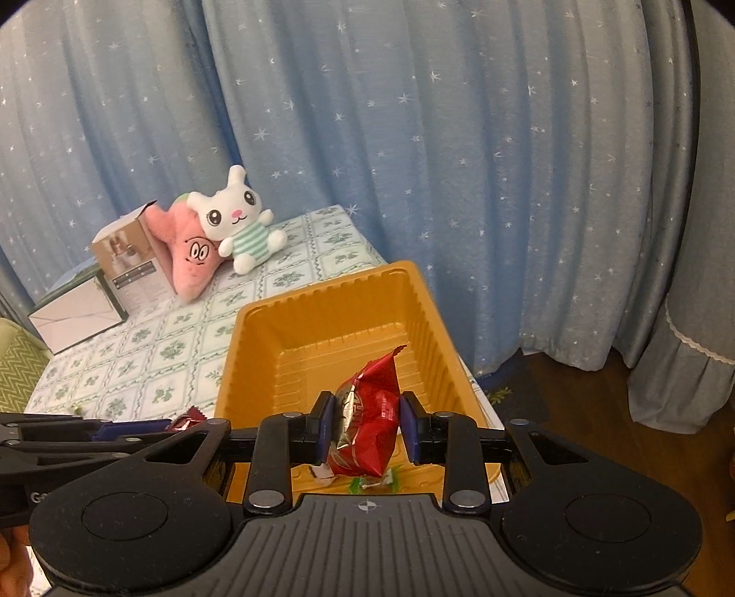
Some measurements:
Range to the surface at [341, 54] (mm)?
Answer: 613 millimeters
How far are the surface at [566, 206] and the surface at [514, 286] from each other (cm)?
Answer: 30.7 centimeters
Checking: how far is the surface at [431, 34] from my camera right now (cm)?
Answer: 55.1 centimeters
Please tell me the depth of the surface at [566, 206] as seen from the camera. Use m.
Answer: 0.840 meters
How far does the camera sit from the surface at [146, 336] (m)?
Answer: 0.542 meters
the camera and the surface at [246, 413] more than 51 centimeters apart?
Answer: No
